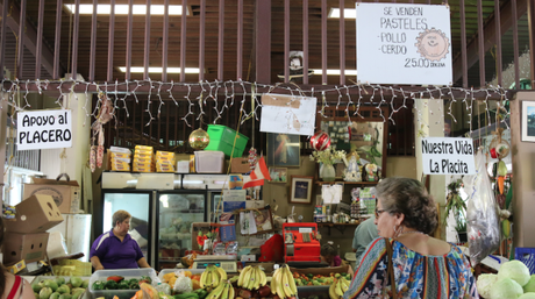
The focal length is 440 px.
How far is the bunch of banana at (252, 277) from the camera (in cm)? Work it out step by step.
Opposite edges: (237, 280), (267, 280)
Actual size ≈ 22.8 cm
Size in pixels = 267 − 237 = 30 px
Depth = focal length × actual size ÷ size in pixels = 440 × 22.8 ÷ 30 = 334.4 cm
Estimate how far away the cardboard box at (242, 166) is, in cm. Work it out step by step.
Opposite edges: (230, 169), (251, 168)
Actual size ≈ 33.4 cm
Size in pixels = √((251 − 230)² + (169 − 168)²) = 21 px
Depth = focal length × actual size ÷ size in pixels = 440 × 33.4 ÷ 21 = 699.8 cm
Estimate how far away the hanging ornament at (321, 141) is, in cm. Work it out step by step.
Opposite edges: (309, 141), (330, 141)
Actual size ≈ 30.5 cm
Size in pixels = 330 − 309 = 21 px
Depth = focal length × actual size ÷ size in pixels = 440 × 30.5 ÷ 21 = 639.0 cm
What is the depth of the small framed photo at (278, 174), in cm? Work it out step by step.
Opposite edges: (270, 174), (287, 174)
Actual size ≈ 30.0 cm
Size in pixels = 287 − 270 = 17 px
Depth = focal length × actual size ÷ size in pixels = 440 × 30.0 ÷ 17 = 776.5 cm
